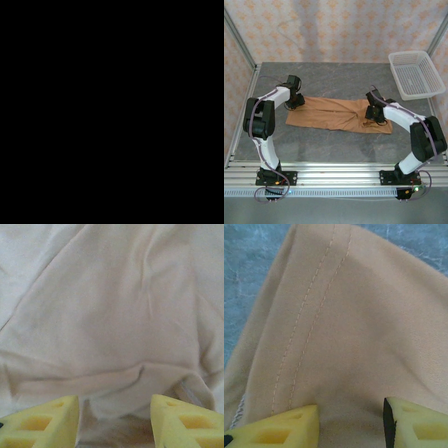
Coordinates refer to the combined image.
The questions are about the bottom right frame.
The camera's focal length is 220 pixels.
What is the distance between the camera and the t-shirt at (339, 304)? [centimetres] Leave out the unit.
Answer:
8.4
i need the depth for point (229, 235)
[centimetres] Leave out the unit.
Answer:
8.7
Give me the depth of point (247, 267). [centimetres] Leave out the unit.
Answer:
9.1
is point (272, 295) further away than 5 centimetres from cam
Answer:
yes
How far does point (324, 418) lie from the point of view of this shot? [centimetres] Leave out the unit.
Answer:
9.3
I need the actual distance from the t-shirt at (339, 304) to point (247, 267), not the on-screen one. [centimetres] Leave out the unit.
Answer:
4.1
